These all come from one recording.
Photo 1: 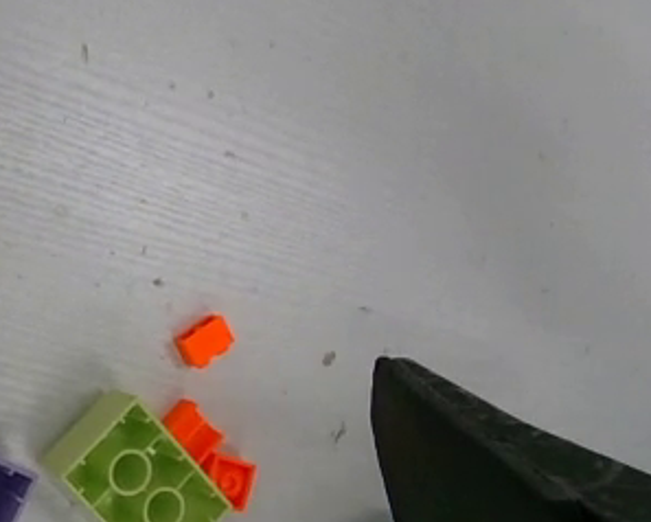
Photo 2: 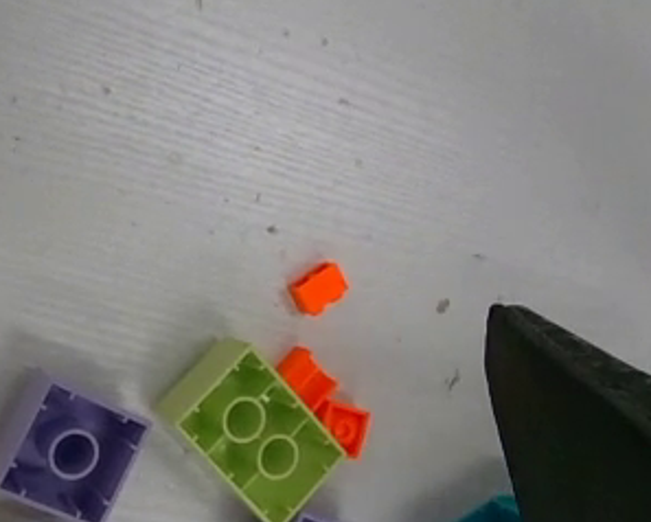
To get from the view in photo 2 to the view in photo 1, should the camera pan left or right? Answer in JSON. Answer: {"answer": "right"}
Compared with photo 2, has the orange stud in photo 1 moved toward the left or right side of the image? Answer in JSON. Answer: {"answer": "left"}
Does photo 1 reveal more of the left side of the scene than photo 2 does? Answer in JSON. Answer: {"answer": "no"}
